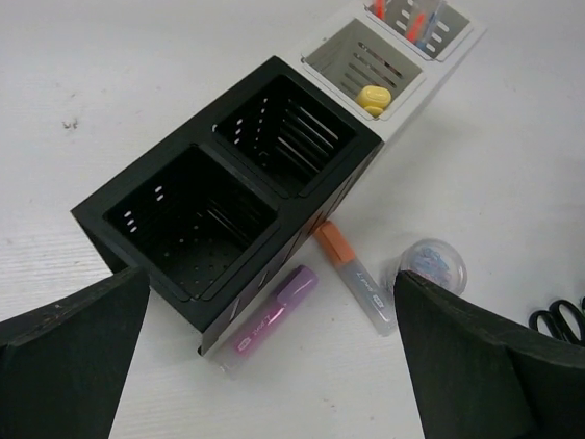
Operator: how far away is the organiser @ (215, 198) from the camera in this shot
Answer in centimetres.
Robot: 31 centimeters.
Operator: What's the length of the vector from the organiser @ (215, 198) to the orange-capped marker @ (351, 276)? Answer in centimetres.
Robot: 15 centimeters.
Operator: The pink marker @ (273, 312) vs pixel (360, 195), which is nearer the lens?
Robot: The pink marker @ (273, 312).
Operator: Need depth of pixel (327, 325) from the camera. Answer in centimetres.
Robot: 37 centimeters.
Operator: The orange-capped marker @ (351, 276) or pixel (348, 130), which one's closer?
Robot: Pixel (348, 130).
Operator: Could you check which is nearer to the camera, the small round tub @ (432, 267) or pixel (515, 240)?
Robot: The small round tub @ (432, 267).
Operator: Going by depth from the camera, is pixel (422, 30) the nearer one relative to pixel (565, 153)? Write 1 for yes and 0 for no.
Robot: 1
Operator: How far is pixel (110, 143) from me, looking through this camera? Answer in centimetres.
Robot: 40 centimeters.
